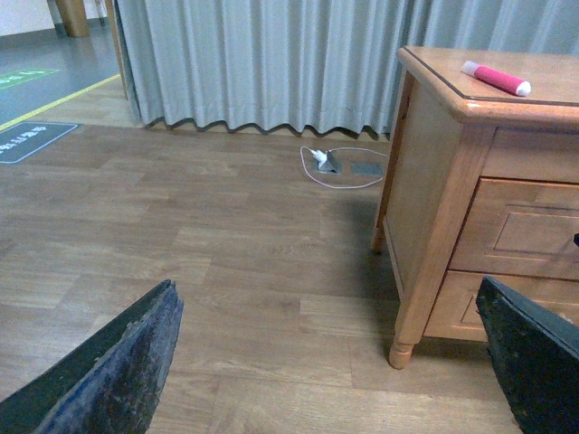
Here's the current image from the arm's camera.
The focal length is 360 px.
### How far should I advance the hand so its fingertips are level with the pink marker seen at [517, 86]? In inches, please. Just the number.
13.2

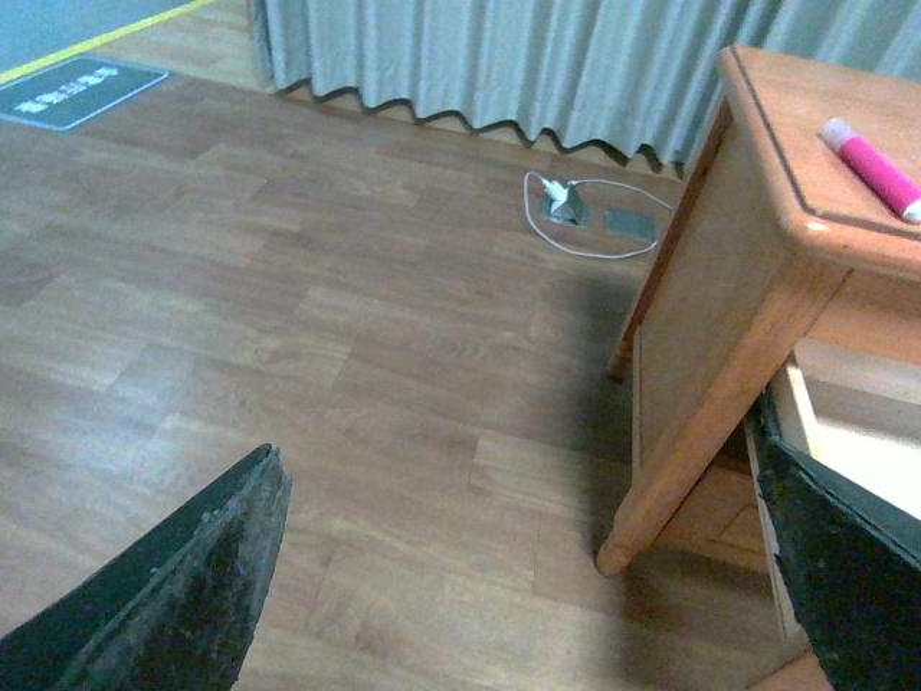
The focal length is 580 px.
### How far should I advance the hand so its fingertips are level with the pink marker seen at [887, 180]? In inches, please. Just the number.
11.6

